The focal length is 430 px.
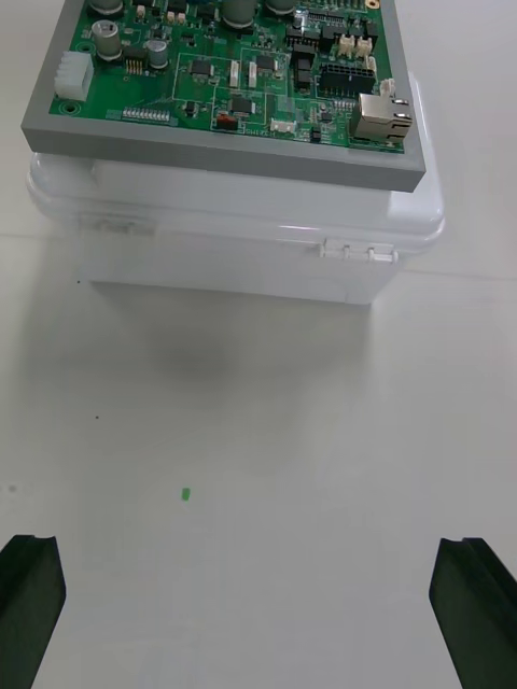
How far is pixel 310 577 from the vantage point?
27.4cm

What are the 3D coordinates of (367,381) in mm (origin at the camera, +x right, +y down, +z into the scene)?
(90, 28, 332)

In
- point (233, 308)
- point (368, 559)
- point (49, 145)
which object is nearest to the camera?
point (49, 145)

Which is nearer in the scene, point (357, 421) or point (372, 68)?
point (372, 68)

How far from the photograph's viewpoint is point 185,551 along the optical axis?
273 mm

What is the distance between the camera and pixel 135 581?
0.863 feet

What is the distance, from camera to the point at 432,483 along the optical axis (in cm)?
30.5

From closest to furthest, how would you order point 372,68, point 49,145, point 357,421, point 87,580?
1. point 49,145
2. point 372,68
3. point 87,580
4. point 357,421

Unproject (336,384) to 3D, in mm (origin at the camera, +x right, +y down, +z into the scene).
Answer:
(65, 30, 328)

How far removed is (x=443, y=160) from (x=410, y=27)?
0.230 metres

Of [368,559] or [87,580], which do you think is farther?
[368,559]

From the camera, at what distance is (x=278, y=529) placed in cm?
28.4

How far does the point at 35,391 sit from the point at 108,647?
0.557 feet

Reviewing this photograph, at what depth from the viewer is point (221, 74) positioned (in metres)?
0.218

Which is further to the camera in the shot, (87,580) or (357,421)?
(357,421)

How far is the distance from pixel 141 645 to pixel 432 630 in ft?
0.599

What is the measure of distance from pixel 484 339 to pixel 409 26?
1.433 feet

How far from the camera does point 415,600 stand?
274mm

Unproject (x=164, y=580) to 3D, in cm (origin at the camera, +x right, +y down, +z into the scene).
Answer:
(-5.6, 14.8, 26.5)

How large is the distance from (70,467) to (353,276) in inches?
9.35

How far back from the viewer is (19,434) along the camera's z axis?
286mm

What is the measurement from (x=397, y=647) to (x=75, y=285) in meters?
0.339

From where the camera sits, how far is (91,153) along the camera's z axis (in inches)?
7.93
